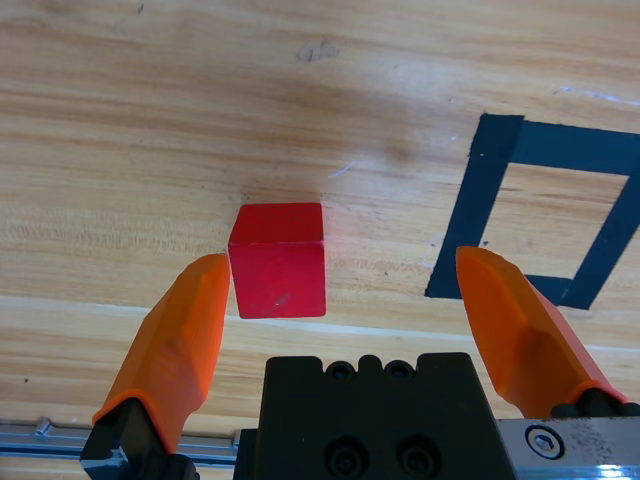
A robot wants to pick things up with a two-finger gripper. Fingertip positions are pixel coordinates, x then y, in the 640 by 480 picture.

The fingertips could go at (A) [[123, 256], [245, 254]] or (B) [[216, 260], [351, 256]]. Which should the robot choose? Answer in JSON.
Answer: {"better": "B", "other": "finger_hits_object"}

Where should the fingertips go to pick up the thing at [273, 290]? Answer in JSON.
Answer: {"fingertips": [[221, 249], [345, 246]]}

